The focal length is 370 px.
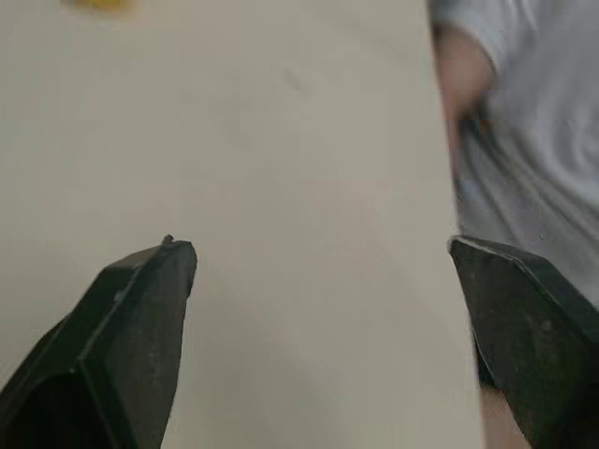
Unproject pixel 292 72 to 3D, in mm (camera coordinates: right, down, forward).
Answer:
(-6, -117, 285)

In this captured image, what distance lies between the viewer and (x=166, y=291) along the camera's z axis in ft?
0.25

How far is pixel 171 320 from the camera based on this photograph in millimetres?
80

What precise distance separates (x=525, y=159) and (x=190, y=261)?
0.57 m

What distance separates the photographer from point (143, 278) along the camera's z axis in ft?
0.23

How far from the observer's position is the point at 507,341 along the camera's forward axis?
74 mm

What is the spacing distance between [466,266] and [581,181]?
1.700 ft

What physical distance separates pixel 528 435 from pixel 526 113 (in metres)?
0.57

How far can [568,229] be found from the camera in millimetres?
503

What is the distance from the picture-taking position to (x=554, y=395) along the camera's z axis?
2.44 inches

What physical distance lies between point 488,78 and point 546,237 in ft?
0.80

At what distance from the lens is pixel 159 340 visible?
7.2cm

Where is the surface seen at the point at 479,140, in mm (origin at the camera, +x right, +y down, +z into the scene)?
(276, -128, 568)

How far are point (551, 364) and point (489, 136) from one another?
1.889ft

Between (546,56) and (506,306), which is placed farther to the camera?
(546,56)

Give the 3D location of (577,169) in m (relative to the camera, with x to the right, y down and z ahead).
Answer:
(0.371, -0.072, 0.491)

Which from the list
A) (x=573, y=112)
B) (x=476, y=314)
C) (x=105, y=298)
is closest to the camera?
(x=105, y=298)

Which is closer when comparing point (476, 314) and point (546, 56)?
point (476, 314)

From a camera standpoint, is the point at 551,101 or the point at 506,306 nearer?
the point at 506,306

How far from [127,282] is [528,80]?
24.26 inches

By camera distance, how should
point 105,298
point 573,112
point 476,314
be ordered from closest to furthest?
point 105,298
point 476,314
point 573,112

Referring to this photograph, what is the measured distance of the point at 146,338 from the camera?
0.07 metres

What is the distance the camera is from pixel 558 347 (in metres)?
0.06
